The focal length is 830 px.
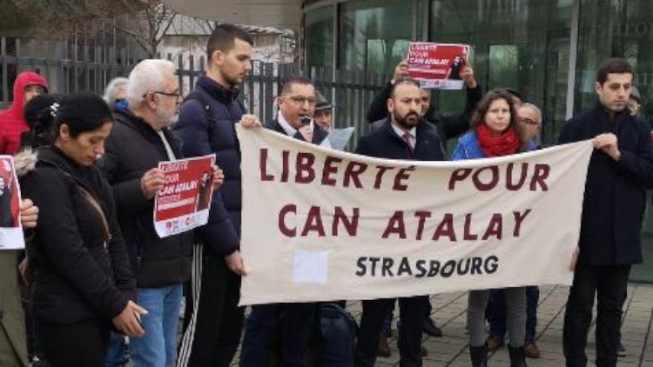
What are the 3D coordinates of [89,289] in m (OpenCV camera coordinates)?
(-0.92, 0.41, 3.15)

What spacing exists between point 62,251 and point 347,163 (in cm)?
244

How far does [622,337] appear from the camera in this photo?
24.0ft

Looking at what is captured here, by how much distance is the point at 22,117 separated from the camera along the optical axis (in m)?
5.98

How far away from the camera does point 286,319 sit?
541cm

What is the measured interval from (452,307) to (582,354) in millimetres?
2501

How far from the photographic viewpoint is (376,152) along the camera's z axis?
5446 mm

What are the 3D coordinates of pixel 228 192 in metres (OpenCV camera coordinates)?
(-0.57, 0.05, 4.81)

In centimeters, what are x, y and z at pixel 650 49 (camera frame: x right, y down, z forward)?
(355, -147, 951)

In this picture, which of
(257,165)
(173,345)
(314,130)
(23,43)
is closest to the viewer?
(173,345)

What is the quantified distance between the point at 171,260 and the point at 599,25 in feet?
23.3

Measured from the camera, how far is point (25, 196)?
10.2ft

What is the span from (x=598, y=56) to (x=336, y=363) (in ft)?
18.3

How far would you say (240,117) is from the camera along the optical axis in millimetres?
4791

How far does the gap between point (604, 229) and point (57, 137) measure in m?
3.75

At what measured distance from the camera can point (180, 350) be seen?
174 inches

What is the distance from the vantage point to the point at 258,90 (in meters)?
8.28

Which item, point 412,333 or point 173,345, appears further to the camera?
point 412,333

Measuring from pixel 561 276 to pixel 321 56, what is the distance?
7759 millimetres

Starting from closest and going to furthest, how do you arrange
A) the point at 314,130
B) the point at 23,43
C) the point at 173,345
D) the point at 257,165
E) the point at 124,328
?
the point at 124,328
the point at 173,345
the point at 257,165
the point at 314,130
the point at 23,43

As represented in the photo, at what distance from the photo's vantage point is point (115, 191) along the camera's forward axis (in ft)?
12.4

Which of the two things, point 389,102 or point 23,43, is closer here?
point 389,102
